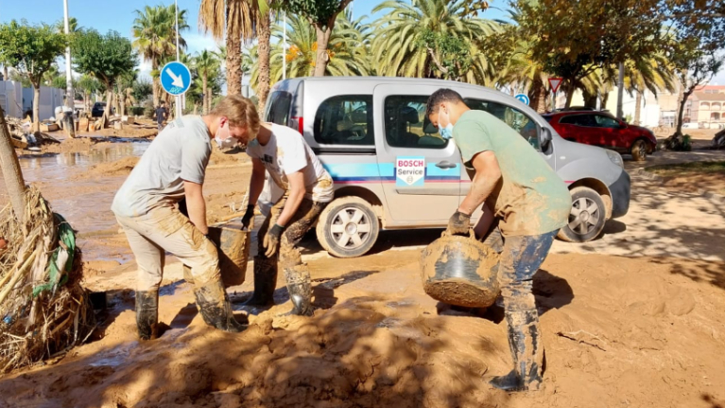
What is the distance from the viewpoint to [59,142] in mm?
25625

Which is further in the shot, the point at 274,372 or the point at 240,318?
the point at 240,318

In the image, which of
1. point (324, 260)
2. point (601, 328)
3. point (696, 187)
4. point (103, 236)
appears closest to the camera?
point (601, 328)

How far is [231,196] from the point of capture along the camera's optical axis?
40.8 feet

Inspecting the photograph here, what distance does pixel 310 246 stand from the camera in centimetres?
821

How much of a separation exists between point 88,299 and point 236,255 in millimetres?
1166

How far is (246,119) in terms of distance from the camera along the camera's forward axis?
4.45 meters

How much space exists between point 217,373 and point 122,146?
2506 cm

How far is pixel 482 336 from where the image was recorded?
15.2ft

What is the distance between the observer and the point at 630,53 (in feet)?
65.0

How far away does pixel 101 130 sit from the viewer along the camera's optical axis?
3760 cm

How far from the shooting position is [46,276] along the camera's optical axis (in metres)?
4.31

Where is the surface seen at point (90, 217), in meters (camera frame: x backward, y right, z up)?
(-10.34, -4.36, -0.21)

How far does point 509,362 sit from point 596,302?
1.66m

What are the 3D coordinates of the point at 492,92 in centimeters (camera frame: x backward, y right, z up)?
(-788, 156, 133)

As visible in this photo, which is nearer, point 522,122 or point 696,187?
point 522,122

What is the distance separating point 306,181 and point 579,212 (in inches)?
175

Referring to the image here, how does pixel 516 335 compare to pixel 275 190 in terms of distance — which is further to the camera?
pixel 275 190

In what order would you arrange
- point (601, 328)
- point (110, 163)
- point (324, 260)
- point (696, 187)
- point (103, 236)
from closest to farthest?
point (601, 328) < point (324, 260) < point (103, 236) < point (696, 187) < point (110, 163)

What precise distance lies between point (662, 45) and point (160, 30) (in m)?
44.7

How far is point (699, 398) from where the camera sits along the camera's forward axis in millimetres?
4054

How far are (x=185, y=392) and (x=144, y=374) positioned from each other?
0.98ft

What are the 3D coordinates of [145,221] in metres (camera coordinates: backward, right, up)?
(-4.34, -1.46, -0.12)
